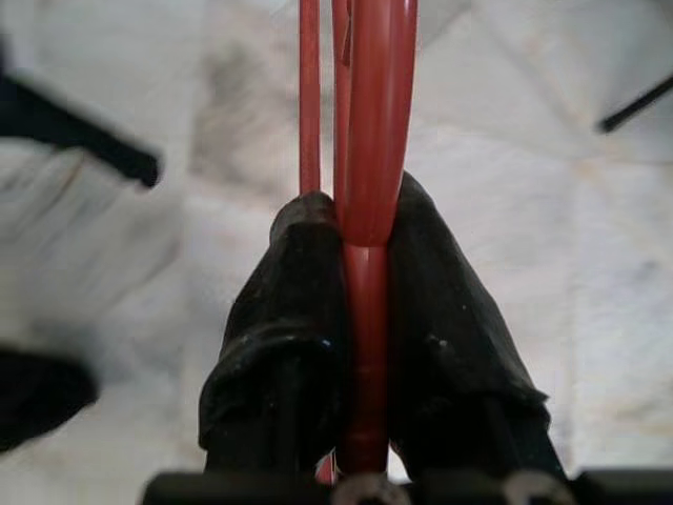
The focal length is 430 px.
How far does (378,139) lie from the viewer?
60 millimetres

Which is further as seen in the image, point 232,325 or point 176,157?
point 176,157

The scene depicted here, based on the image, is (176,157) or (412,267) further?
(176,157)

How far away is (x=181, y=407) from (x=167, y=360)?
0.073m

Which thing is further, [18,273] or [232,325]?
[18,273]

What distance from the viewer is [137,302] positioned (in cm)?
66.5

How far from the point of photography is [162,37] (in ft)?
2.571

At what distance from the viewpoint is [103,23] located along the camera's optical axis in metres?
0.807

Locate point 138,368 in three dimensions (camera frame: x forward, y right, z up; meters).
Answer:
(0.644, -0.298, -0.194)

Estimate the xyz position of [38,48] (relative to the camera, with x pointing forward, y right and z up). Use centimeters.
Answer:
(80.6, -55.9, 36.5)

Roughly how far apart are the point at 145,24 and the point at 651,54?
0.953 meters

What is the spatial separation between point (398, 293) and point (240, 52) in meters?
0.778

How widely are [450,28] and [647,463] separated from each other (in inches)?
28.94

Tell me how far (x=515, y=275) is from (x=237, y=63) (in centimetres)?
57.9

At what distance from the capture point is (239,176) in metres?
0.680

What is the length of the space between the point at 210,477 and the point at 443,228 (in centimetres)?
4.8

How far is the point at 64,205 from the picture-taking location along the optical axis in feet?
2.338

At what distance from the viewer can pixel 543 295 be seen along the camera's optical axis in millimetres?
629

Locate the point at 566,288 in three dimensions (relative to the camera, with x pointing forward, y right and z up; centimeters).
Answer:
(63.1, 35.0, -7.0)

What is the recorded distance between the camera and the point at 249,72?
72.5 cm

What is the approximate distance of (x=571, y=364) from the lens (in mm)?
609
